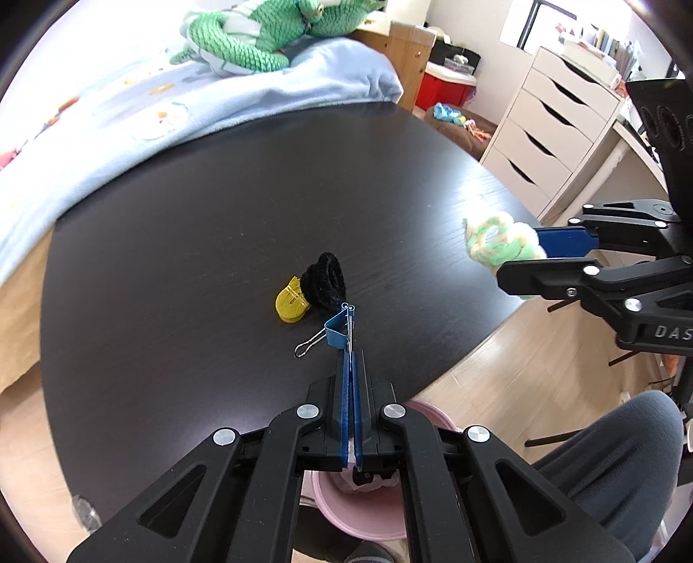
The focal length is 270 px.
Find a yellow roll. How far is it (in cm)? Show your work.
Position in the image: (291, 303)
Endpoints: (279, 318), (302, 292)
Apparent span = √((302 − 279)² + (318 − 292)²) = 35 px
Actual span ≈ 2.2 cm
Distance from the camera = focal length × actual span ÷ apparent span = 270 × 2.2 ÷ 35 = 17.0 cm
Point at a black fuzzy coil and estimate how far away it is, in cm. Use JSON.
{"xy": [325, 279], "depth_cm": 16.2}
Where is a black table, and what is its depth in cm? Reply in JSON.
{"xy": [217, 195], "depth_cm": 22.3}
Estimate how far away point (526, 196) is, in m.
0.82
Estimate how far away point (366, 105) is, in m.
0.36
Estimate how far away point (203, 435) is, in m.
0.13
